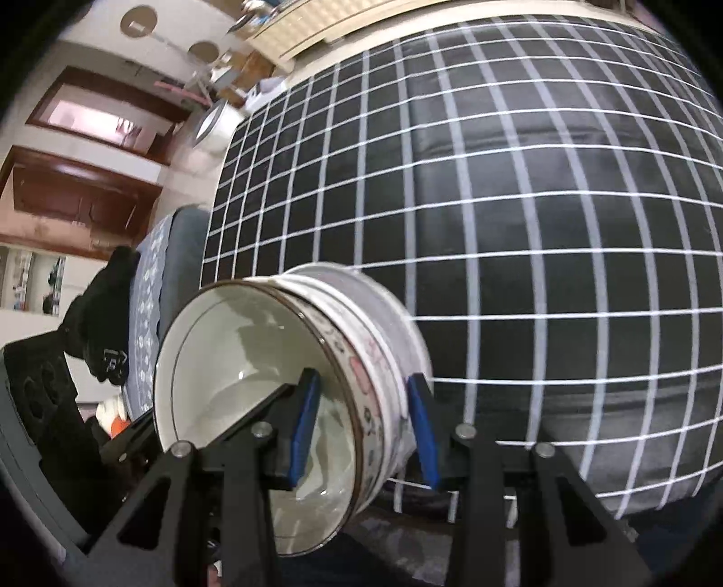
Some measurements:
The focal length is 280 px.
<question>Relative to the camera, is the white grid at <542, 225> nearer than the surface at <258, 183>?</question>
<answer>yes</answer>
<question>Distance from camera: which is greater, the surface at <180, 327> or the surface at <488, 129>?</question>
<answer>the surface at <488, 129></answer>
<question>How far from the white grid at <542, 225> is the surface at <180, 327>? No need to be exact. Write numbers in words.</question>
<answer>twenty-four centimetres</answer>
